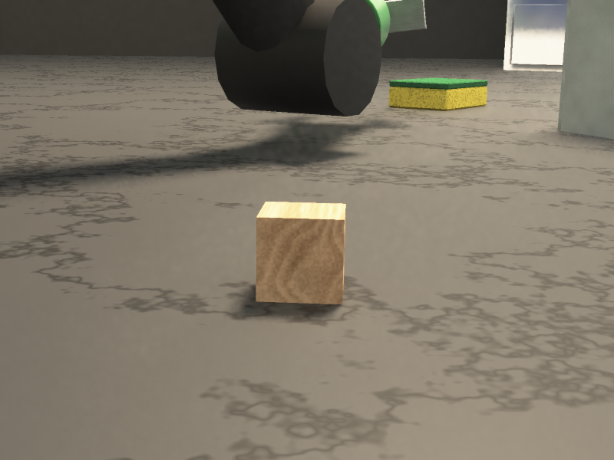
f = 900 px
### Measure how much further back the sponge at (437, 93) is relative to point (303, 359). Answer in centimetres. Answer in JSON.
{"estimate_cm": 65.0}

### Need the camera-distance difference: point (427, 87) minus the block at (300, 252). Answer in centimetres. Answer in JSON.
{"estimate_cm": 61.8}

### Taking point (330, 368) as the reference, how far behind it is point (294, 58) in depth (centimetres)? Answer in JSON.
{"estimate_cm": 29.6}

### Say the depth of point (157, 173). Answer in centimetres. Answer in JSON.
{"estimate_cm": 43.1}

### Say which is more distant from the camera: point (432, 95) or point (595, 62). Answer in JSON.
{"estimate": "point (432, 95)"}

